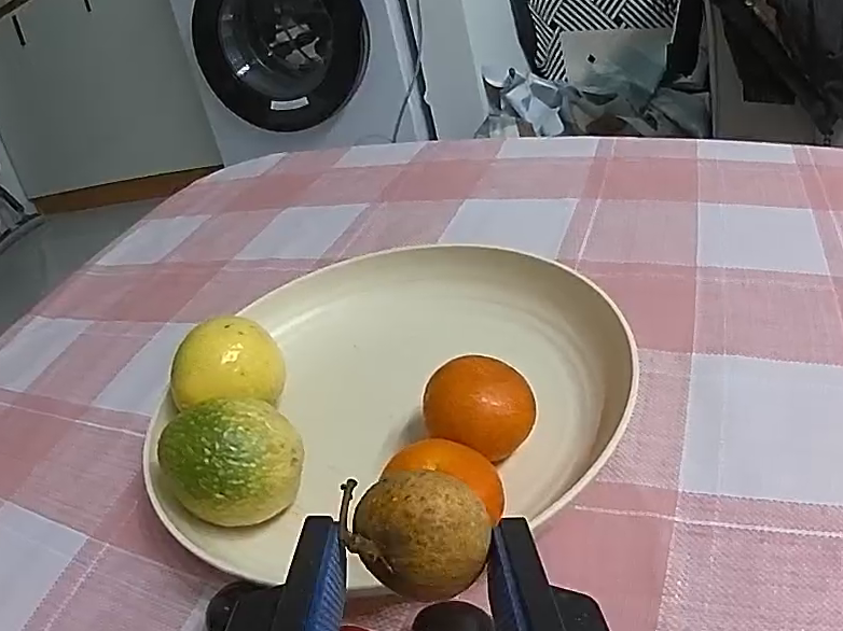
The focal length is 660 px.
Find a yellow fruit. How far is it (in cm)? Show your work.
Pixel: (227, 360)
Edge pixels: (172, 365), (283, 358)
Span in the image = √((283 − 172)² + (365 − 358)²) = 111 px
Actual span ≈ 4.8 cm
Depth = focal length × actual span / span in the image = 660 × 4.8 / 111 = 28.5 cm
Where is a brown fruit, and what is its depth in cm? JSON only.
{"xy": [424, 535], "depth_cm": 11.9}
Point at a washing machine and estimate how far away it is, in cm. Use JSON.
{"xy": [292, 13], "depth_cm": 149.3}
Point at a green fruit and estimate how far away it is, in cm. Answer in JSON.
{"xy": [230, 460], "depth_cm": 22.2}
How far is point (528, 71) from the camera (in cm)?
179.5
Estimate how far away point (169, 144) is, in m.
1.94
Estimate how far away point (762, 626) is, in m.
0.17
